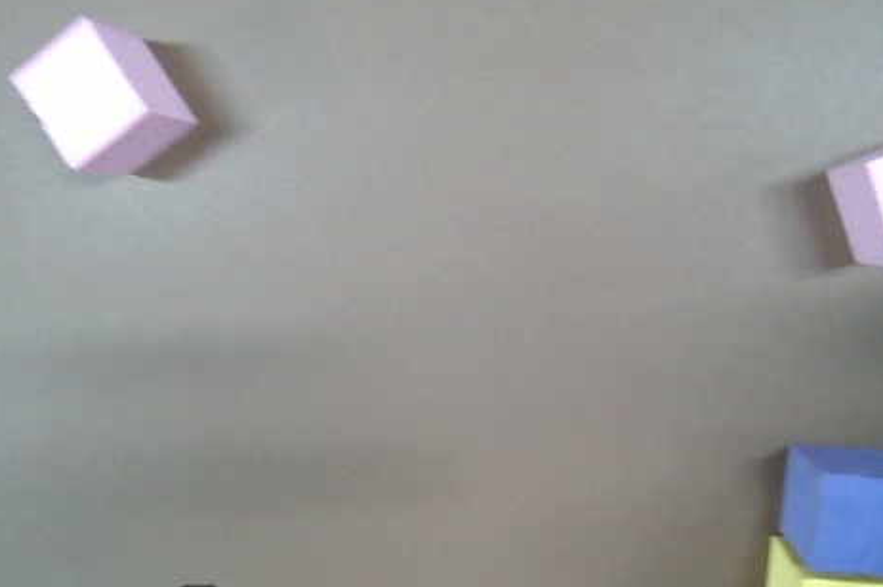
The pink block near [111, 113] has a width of 3.1 in.
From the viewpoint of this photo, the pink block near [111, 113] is 16.4 in away.
